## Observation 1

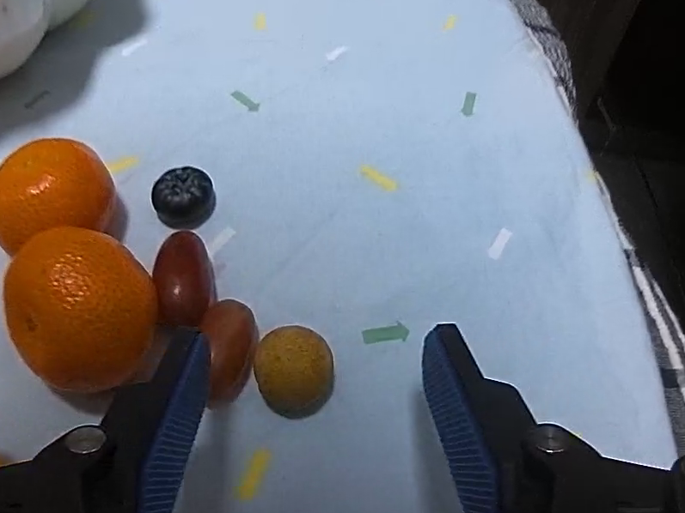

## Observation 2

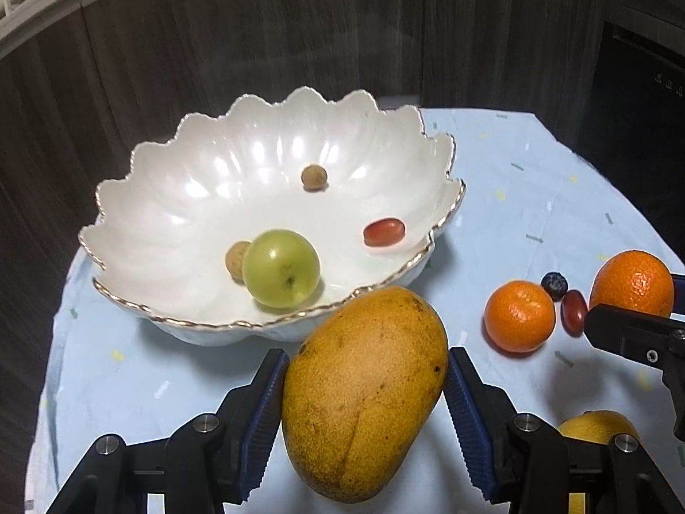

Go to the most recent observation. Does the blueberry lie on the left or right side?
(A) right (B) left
(A) right
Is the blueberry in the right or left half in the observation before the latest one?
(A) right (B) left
(B) left
